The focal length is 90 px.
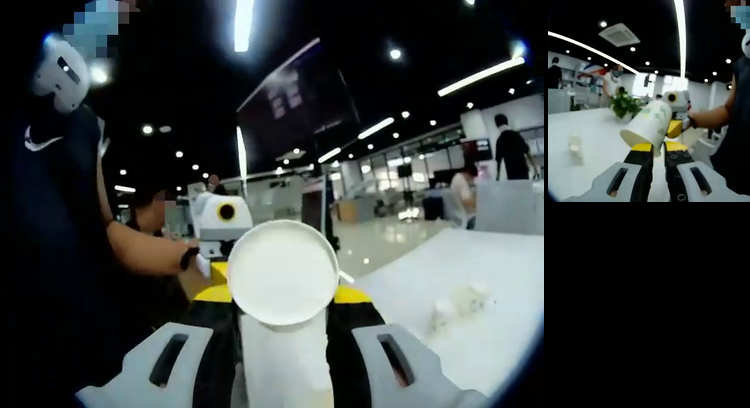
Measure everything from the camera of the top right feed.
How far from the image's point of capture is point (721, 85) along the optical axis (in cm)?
381.3

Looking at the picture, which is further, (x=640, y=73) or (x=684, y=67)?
(x=640, y=73)

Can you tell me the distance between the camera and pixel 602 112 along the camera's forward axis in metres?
1.092

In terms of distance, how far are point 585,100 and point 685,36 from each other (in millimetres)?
3291

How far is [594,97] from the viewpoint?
273.5 centimetres

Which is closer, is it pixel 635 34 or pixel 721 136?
pixel 721 136

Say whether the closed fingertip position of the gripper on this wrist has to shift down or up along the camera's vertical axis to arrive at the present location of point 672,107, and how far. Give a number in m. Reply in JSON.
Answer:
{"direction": "up", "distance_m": 0.036}

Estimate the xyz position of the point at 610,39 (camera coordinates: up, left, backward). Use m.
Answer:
(1.799, 1.161, -1.989)

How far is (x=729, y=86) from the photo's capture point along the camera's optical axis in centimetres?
361.2

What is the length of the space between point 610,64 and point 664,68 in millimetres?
3922

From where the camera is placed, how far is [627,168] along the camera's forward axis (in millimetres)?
59

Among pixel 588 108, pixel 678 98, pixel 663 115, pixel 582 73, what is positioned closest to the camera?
pixel 663 115

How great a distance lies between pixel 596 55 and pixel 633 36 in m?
4.092

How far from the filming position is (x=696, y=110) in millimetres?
5029

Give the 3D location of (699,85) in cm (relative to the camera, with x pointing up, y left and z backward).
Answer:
(100.8, -319.5, -504.0)

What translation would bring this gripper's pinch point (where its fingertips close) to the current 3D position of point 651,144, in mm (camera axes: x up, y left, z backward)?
(3, 5, 24)

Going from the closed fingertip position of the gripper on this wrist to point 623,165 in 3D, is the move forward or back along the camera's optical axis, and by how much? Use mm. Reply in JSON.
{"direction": "back", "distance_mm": 62}

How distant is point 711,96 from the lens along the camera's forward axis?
4294 millimetres

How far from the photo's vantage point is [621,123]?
0.867 meters

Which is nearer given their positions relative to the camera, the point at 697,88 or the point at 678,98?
the point at 678,98

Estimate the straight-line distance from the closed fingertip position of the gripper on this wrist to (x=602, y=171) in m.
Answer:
0.341

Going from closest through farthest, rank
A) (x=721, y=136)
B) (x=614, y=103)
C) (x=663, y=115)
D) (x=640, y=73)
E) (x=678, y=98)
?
(x=663, y=115) → (x=678, y=98) → (x=614, y=103) → (x=721, y=136) → (x=640, y=73)

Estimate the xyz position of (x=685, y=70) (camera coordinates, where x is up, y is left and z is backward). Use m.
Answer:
(1.738, -2.024, -4.558)

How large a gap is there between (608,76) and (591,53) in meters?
4.622

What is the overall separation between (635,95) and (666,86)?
230.3cm

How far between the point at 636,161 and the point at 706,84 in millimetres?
6141

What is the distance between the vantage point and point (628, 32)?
1695 millimetres
